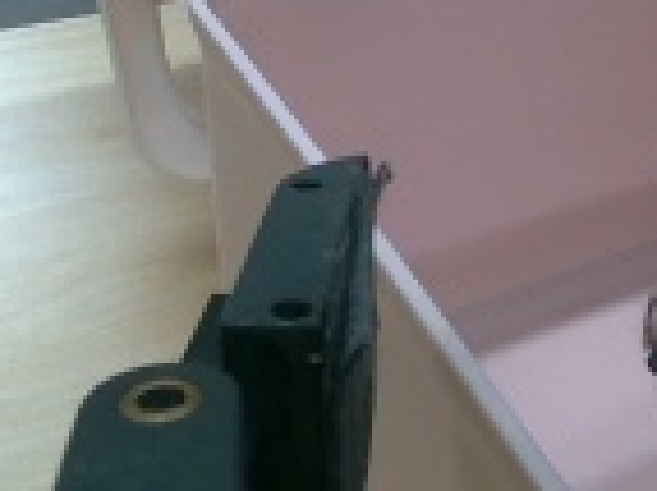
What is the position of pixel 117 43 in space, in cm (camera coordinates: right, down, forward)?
(-5.6, -5.5, 27.2)

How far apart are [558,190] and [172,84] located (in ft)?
0.367

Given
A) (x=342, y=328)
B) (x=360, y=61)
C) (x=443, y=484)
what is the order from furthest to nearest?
1. (x=360, y=61)
2. (x=443, y=484)
3. (x=342, y=328)

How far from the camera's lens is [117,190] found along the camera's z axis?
0.337 m

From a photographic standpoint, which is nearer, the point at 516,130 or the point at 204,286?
the point at 516,130

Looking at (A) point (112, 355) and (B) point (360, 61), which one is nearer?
(B) point (360, 61)

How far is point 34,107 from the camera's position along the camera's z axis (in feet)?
1.211

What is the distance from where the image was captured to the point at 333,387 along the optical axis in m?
0.076

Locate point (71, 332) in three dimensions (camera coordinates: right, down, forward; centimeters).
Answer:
(-7.0, 2.4, 28.9)

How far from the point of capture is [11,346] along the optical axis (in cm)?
28.5

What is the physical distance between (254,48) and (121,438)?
150 millimetres

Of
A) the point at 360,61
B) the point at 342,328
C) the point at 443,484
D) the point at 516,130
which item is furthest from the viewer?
the point at 516,130

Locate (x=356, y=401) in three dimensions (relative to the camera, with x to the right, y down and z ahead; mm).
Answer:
(3, 13, 85)

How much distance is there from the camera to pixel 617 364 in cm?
27.2

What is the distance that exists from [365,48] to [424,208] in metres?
0.055

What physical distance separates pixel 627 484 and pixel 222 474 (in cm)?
20.2

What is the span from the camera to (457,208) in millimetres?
264

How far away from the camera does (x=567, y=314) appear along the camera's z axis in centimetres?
28.6

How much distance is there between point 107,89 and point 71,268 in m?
0.098

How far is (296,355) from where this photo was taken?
74 mm

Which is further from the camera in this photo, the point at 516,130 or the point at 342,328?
the point at 516,130

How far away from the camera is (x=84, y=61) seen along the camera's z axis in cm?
39.5

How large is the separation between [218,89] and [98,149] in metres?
0.184
